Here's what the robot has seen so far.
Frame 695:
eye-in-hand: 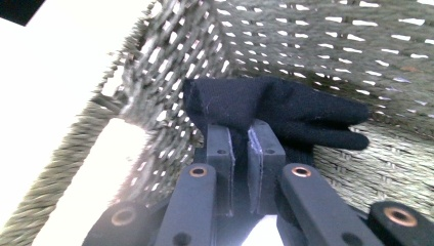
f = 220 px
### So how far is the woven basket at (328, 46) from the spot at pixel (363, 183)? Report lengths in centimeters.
9.1 cm

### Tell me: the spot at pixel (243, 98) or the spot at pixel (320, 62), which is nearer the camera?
the spot at pixel (243, 98)

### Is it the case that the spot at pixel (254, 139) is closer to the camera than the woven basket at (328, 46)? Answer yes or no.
yes

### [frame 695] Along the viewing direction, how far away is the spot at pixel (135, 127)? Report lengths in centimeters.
12.4 cm

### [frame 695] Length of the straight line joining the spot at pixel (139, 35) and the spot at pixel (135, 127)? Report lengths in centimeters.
4.9 cm

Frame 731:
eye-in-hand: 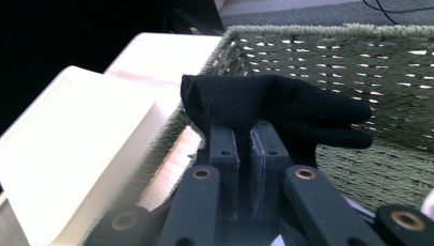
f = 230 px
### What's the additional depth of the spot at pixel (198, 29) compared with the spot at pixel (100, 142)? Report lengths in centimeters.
107.0 cm

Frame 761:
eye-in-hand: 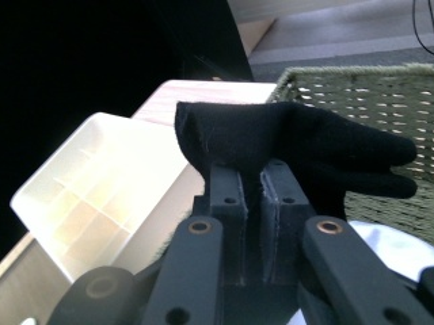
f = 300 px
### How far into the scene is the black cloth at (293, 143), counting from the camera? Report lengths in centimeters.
11.1 cm

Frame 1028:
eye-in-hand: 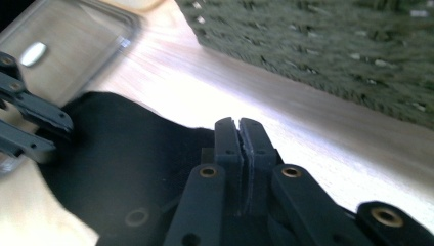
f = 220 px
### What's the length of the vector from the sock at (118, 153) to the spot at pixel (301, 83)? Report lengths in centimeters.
12.5 cm

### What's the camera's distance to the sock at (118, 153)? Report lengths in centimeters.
15.0 cm

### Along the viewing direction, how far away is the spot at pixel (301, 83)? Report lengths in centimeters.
12.4 cm

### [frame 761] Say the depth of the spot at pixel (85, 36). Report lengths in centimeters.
129.1 cm

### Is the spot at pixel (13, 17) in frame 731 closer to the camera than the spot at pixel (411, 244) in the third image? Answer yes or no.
no

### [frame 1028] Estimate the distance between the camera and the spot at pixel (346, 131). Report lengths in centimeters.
10.4 cm

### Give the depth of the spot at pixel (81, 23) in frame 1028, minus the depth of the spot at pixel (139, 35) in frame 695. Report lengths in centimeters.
17.6 cm

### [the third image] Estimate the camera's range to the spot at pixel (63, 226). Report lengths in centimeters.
41.4 cm

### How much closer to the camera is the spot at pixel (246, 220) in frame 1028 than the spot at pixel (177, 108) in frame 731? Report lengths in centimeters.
9.5 cm

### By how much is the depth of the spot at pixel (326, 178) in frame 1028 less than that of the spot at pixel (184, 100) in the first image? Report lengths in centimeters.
4.3 cm

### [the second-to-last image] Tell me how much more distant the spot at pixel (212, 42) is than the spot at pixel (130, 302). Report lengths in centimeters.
135.1 cm

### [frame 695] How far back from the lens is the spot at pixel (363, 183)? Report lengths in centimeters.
14.4 cm

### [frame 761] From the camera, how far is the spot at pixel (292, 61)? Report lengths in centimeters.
161.9 cm

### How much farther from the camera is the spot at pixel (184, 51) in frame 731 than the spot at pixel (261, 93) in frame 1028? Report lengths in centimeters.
30.1 cm

